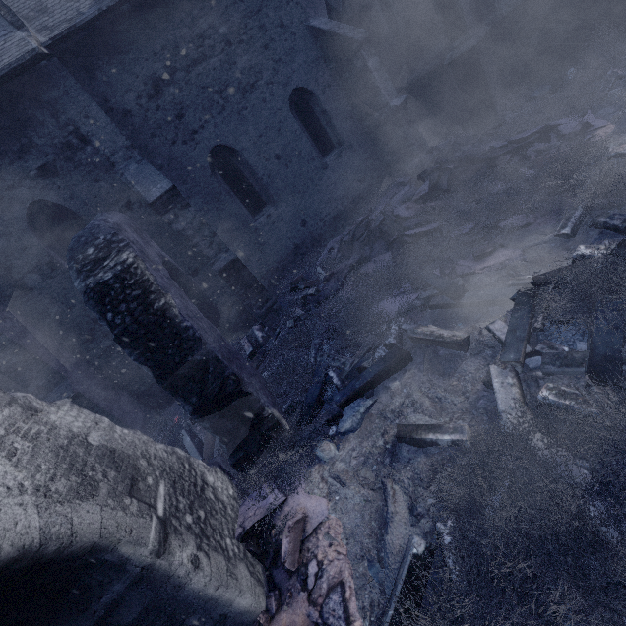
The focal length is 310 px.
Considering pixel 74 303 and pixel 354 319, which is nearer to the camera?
pixel 354 319

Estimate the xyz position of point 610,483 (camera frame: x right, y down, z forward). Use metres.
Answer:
(2.10, 1.20, 2.22)

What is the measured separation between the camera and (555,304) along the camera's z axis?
132 inches

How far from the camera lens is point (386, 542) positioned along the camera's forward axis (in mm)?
2905

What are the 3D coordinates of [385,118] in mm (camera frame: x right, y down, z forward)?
(2117, -5701, 9234)

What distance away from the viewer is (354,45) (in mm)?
8264

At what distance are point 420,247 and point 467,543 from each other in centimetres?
501

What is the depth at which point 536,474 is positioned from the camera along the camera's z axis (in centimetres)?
245

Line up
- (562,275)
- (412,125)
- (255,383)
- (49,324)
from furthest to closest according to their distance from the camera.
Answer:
(412,125) → (49,324) → (255,383) → (562,275)

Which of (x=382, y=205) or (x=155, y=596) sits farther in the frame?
(x=382, y=205)

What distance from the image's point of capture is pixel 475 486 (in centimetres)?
268

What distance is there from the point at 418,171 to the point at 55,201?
8.77 m

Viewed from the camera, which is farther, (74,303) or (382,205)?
(382,205)

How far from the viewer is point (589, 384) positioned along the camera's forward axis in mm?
2749

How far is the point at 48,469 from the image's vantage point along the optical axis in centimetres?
227

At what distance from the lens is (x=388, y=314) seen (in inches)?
206

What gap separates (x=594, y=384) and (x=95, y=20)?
34.2ft

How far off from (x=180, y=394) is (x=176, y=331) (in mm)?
902

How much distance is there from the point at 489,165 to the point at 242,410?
6.89m

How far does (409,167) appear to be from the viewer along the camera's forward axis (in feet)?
29.6

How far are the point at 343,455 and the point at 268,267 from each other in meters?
6.51

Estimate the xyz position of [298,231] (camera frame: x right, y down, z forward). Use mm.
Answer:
(-438, -2476, 9593)

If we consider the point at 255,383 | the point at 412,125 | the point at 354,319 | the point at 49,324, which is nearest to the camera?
the point at 255,383
